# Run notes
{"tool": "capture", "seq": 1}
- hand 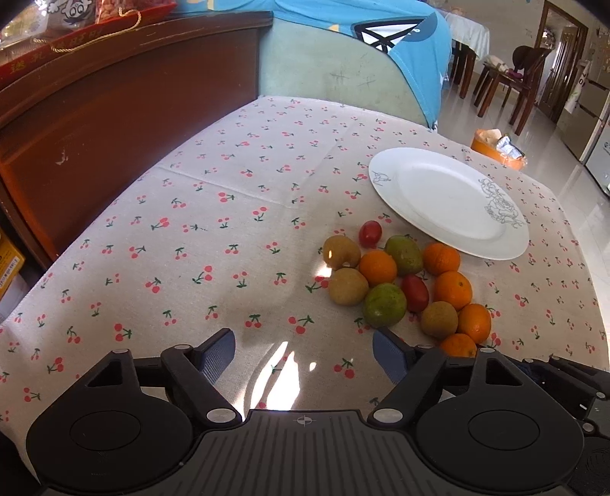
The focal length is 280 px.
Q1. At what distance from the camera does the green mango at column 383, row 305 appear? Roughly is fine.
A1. 18 cm

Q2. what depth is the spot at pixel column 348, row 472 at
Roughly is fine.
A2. 4 cm

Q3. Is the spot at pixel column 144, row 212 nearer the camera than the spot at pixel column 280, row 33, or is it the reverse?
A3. the spot at pixel column 144, row 212

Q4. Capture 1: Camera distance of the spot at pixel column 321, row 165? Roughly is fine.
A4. 32 cm

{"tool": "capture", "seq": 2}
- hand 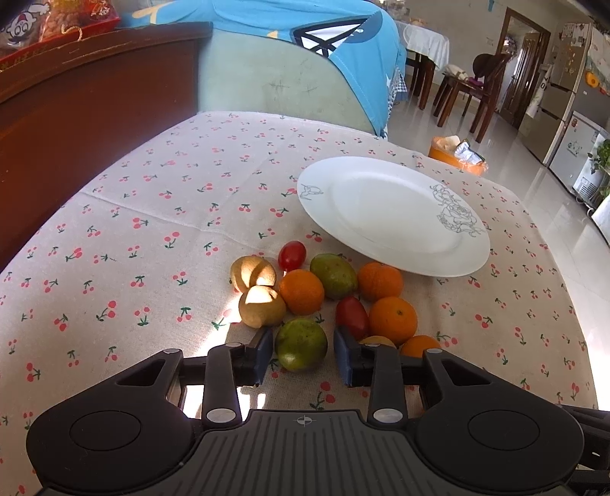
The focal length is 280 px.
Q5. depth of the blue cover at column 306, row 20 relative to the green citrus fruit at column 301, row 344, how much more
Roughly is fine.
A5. 16 cm

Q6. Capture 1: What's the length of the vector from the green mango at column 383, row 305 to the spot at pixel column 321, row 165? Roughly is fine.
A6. 20 cm

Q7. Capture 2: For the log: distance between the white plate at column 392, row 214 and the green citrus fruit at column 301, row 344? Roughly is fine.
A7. 19 cm

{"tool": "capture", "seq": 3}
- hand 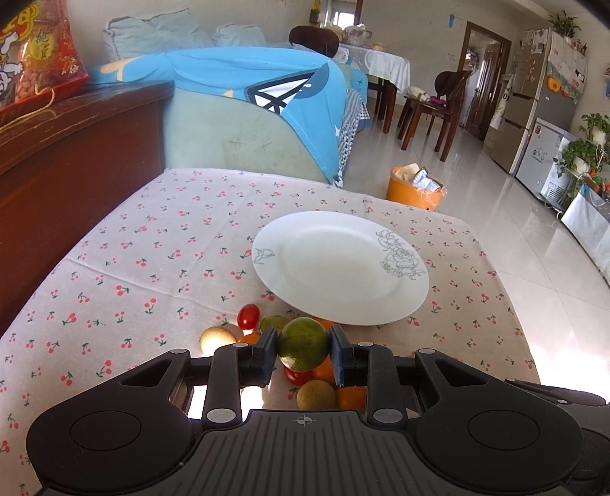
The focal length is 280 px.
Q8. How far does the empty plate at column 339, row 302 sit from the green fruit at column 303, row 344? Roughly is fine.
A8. 15 cm

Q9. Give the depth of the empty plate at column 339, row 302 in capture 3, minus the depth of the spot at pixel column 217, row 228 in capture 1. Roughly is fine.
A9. 4 cm

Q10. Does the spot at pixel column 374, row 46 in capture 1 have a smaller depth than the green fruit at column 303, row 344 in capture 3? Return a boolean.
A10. false

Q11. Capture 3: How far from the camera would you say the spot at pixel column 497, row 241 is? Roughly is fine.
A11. 131 cm

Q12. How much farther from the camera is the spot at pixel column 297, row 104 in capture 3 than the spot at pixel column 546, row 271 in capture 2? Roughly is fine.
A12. 14 cm

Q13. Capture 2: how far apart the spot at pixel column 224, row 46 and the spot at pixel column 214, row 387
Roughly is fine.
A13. 50 cm

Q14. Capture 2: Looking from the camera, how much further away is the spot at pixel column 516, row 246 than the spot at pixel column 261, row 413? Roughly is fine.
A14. 22 cm

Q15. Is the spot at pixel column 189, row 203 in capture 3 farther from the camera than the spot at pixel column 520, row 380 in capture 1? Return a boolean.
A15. true

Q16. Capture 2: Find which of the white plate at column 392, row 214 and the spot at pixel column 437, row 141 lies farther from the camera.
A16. the spot at pixel column 437, row 141

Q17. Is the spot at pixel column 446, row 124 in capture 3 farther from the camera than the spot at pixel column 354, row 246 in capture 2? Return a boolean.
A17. true

